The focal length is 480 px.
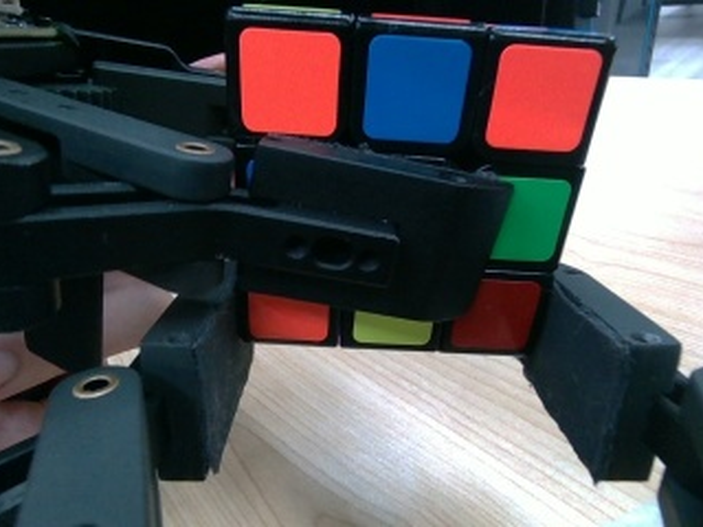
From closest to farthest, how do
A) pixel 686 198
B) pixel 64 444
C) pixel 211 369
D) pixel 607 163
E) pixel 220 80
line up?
pixel 64 444 → pixel 211 369 → pixel 220 80 → pixel 686 198 → pixel 607 163

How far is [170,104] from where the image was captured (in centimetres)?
11.6

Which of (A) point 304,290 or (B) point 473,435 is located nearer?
(A) point 304,290

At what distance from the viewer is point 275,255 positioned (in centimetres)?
6.4

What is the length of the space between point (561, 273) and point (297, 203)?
52mm

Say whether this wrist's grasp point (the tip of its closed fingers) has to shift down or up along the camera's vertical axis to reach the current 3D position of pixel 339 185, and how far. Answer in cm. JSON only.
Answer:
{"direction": "up", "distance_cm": 1.7}

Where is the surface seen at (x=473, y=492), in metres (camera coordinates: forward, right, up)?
(0.156, 0.040, -0.075)

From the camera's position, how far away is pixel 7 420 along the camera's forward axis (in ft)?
0.365

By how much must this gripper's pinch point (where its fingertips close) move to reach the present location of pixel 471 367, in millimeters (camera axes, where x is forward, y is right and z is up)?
(87, 42, -37)

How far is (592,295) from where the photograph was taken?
0.080 meters

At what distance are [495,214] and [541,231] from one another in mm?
11

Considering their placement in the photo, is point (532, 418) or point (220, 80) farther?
point (532, 418)

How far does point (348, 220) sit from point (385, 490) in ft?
0.422

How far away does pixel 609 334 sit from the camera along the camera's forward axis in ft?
0.226

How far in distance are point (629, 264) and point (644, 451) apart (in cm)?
19.0

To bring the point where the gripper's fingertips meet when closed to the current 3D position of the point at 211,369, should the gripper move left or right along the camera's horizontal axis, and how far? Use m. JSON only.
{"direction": "left", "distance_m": 0.029}

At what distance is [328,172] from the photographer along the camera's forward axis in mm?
62

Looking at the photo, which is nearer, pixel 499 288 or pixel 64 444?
pixel 64 444

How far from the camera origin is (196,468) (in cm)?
7.1

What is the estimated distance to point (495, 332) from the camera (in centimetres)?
8.7

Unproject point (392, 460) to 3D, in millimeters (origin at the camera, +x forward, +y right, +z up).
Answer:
(171, 15, -71)

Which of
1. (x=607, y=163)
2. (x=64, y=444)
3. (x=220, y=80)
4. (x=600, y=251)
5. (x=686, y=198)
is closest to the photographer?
(x=64, y=444)

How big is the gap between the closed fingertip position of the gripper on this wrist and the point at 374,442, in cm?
8.9

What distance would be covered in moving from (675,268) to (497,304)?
0.191 meters

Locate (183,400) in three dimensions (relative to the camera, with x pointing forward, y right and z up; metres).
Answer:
(0.068, -0.024, -0.020)

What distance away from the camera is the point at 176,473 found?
0.232ft

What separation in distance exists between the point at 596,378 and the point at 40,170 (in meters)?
0.079
